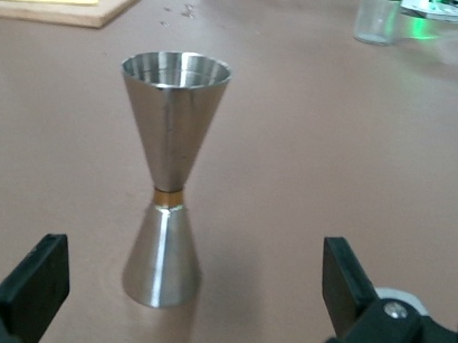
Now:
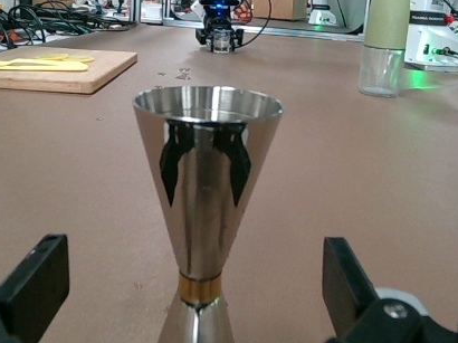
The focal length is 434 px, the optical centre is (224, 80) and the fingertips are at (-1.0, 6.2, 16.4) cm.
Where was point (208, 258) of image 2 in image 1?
[172, 177]
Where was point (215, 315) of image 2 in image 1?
[178, 216]
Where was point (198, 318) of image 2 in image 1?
[166, 218]
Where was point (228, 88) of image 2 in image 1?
[195, 54]
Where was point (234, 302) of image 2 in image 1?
[197, 211]
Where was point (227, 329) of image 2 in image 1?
[187, 226]
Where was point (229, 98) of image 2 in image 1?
[195, 62]
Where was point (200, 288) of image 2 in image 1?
[168, 198]
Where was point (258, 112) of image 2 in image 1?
[215, 75]
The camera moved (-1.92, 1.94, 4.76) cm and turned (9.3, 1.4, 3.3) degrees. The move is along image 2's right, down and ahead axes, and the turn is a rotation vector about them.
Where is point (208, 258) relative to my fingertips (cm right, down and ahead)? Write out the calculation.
Match in image 1: (172, 177)
Lens distortion: small
Corrected for the turn = (172, 177) rotated by (-9.3, -1.4, -3.3) degrees = (166, 258)
Shift in x = 166 - 208 = -42 px
Pixels from centre = 166 - 224 = -58 px
Depth = (focal length × move right - pixels from centre × move ahead) / shift = (434 × (-1.92) - (-58) × 4.76) / (-42) = (-833.28 - (-276.08)) / (-42) = -557.2 / (-42) = 13.3 cm
Right of the camera = (x - centre x) × depth / focal length = (208 - 224) × 13.3 / 434 = -0.5 cm
Down from the camera = (y - centre y) × depth / focal length = (258 - 80) × 13.3 / 434 = 5.5 cm
Offset = (right, down, depth) - fingertips = (-0.5, 5.5, 13.3) - (-1.0, 6.2, 16.4) = (0.5, -0.7, -3.1) cm
Is that point where the fingertips would close? maybe
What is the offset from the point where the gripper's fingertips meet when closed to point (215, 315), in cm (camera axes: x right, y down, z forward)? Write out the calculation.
Match in image 1: (178, 216)
Lens distortion: small
Corrected for the turn = (178, 216) rotated by (-9.3, -1.4, -3.3) degrees = (174, 302)
Shift in x = 174 - 215 = -41 px
Pixels from centre = 174 - 224 = -50 px
Depth = (focal length × move right - pixels from centre × move ahead) / shift = (434 × (-1.92) - (-50) × 4.76) / (-41) = (-833.28 - (-238)) / (-41) = -595.28 / (-41) = 14.5 cm
Right of the camera = (x - centre x) × depth / focal length = (215 - 224) × 14.5 / 434 = -0.3 cm
Down from the camera = (y - centre y) × depth / focal length = (315 - 80) × 14.5 / 434 = 7.9 cm
Offset = (right, down, depth) - fingertips = (-0.3, 7.9, 14.5) - (-1.0, 6.2, 16.4) = (0.7, 1.7, -1.9) cm
Is that point where the fingertips would close? maybe
